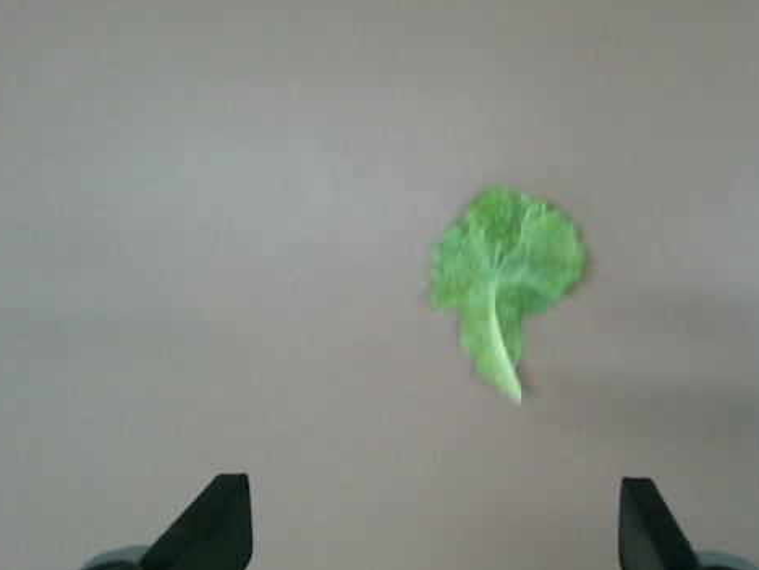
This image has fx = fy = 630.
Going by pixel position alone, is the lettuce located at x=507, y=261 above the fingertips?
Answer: Yes
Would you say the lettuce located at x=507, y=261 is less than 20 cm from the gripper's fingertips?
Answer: No
